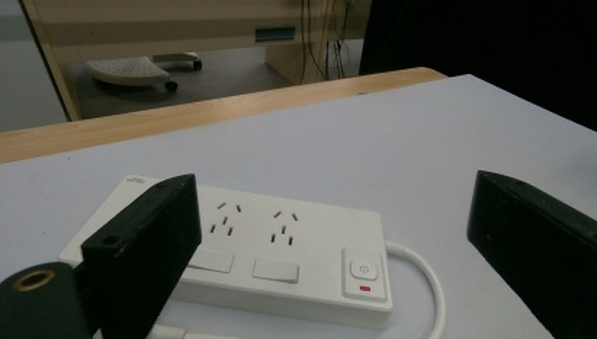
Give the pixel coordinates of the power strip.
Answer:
(283, 246)

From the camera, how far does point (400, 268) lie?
247 mm

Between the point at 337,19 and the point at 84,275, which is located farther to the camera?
the point at 337,19

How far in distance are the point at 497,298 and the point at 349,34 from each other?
1.744 meters

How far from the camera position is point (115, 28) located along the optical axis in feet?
3.922

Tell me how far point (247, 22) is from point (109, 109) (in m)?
0.812

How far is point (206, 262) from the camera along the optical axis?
20.4 centimetres

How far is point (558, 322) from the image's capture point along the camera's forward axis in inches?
2.71

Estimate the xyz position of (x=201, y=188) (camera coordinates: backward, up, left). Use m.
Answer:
(-0.258, -0.015, 0.079)

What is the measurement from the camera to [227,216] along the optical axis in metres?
0.238

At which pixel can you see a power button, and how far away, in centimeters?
[363, 272], 20.9 centimeters

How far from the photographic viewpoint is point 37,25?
1080 millimetres

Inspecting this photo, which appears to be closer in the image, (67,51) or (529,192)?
(529,192)

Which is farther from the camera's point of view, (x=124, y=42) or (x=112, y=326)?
(x=124, y=42)

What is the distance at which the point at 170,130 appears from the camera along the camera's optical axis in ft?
1.291

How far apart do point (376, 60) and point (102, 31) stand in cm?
112.8

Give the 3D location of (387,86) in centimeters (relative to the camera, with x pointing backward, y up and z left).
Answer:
(-57.4, 15.1, -16.2)

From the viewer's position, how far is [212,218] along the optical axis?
0.234m

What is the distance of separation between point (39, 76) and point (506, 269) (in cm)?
148.8
